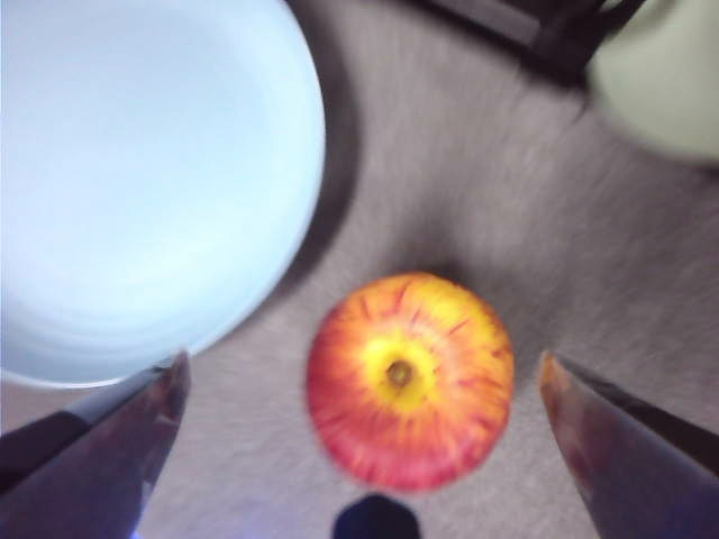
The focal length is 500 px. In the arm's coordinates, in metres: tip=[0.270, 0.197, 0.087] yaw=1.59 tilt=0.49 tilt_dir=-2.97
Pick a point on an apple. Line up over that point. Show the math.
Apple: at (409, 376)
Spot straight below the gripper: (372, 360)
Gap right in the image ≈ 0.011 m
Gap up in the image ≈ -0.004 m
Image right, in the arm's axes = (cos(yaw), sin(yaw)) = (cos(1.59), sin(1.59)) = (-0.019, 1.000)
Image up, in the arm's axes = (-sin(yaw), cos(yaw)) = (-1.000, -0.019)
Move = gap right × image right + gap up × image up = 0.011 × (-0.019, 1.000) + (-0.004) × (-1.000, -0.019) = (0.004, 0.011) m
Goal = tip + move = (0.270, 0.197) + (0.004, 0.011) = (0.274, 0.208) m
Distance to move = √(0.004² + 0.011²) = 0.012 m
Lined up already (within 0.02 m)? 0.012 < 0.02, so yes
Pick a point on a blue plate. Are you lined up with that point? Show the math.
Blue plate: at (134, 168)
Spot straight below the gripper: (372, 360)
Gap right in the image ≈ -0.112 m
Gap up in the image ≈ 0.079 m
Image right, in the arm's axes = (cos(yaw), sin(yaw)) = (cos(1.59), sin(1.59)) = (-0.019, 1.000)
Image up, in the arm's axes = (-sin(yaw), cos(yaw)) = (-1.000, -0.019)
Move = gap right × image right + gap up × image up = -0.112 × (-0.019, 1.000) + 0.079 × (-1.000, -0.019) = (-0.077, -0.114) m
Goal = tip + move = (0.270, 0.197) + (-0.077, -0.114) = (0.193, 0.083) m
Distance to move = √((-0.077)² + (-0.114)²) = 0.138 m
Lined up (within 0.02 m)? 0.138 ≥ 0.02, so no
